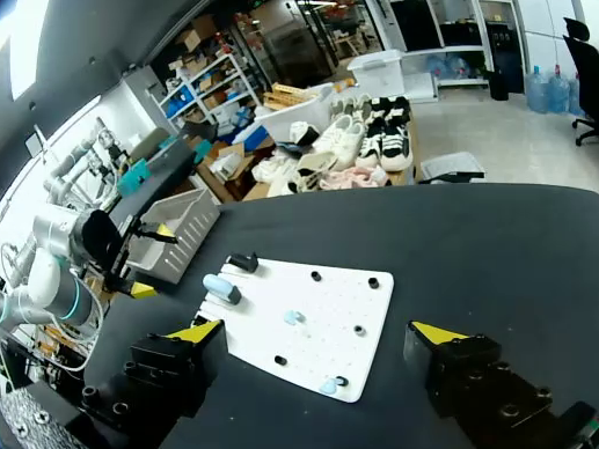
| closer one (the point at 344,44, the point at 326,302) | the point at 326,302 |
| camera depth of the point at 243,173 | 190 cm |
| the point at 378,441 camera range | 16 cm |
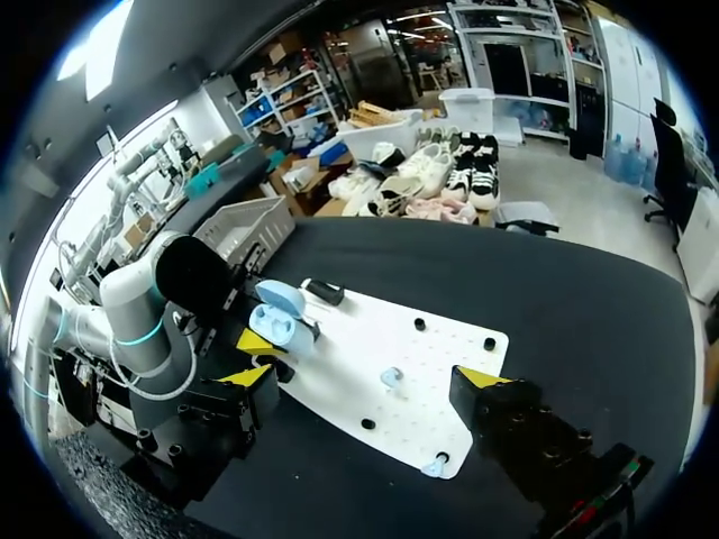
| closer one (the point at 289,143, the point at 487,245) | the point at 487,245 |
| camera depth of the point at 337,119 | 290 cm |
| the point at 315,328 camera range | 27 cm |
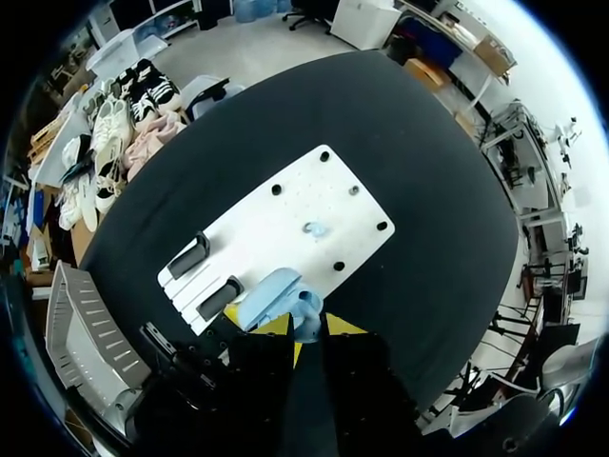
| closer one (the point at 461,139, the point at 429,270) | the point at 429,270 |
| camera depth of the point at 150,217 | 22 cm |
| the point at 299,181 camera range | 25 cm |
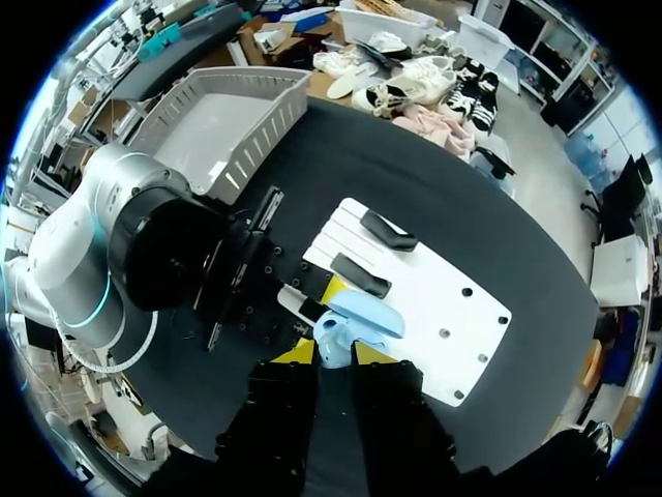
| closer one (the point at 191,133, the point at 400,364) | the point at 400,364 |
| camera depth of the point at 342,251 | 26 cm |
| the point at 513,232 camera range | 26 cm |
